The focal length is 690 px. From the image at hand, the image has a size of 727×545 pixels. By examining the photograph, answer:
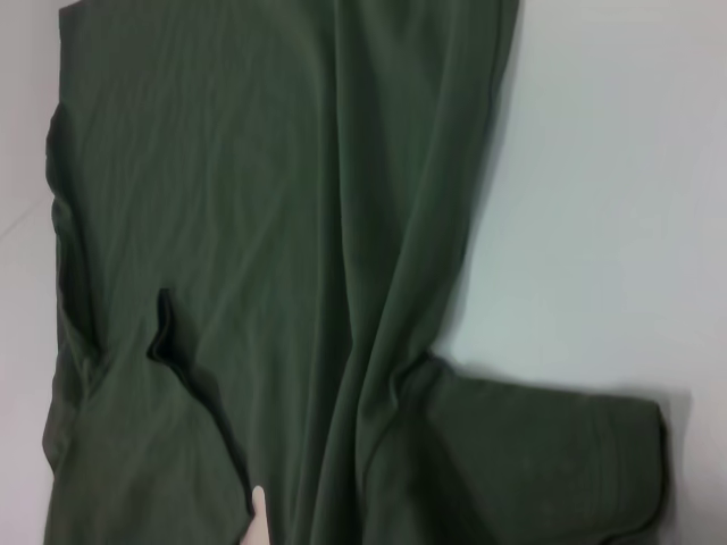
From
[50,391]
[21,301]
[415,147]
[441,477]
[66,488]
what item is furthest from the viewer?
[21,301]

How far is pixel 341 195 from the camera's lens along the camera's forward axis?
1.063ft

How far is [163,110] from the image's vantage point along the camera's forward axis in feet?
1.628

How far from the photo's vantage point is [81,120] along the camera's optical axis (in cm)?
60.5

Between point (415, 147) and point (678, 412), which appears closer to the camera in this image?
point (678, 412)

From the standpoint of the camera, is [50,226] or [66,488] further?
[50,226]

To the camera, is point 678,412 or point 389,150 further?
point 389,150

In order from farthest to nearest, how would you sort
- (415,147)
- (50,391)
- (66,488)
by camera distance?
(50,391), (66,488), (415,147)

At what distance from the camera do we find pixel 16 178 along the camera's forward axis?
74.4 centimetres

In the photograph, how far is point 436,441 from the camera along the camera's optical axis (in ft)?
0.834

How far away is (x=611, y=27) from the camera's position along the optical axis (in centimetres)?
24.3

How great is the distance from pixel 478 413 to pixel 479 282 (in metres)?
0.049

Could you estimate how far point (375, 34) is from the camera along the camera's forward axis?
335 millimetres

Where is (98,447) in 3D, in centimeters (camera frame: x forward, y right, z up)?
(43.9, -17.2, -10.9)

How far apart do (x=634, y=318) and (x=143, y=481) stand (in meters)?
0.296

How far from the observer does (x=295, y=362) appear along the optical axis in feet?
1.069

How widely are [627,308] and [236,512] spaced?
0.689 feet

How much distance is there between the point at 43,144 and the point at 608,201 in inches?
24.87

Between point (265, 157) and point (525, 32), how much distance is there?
0.553ft

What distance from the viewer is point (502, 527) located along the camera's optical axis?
0.753ft

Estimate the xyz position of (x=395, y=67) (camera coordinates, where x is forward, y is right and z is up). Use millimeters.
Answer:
(319, 12, 96)

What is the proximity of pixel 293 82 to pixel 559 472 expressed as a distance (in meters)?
0.255

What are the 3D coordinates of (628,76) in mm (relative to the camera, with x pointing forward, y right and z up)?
(234, 87, 67)
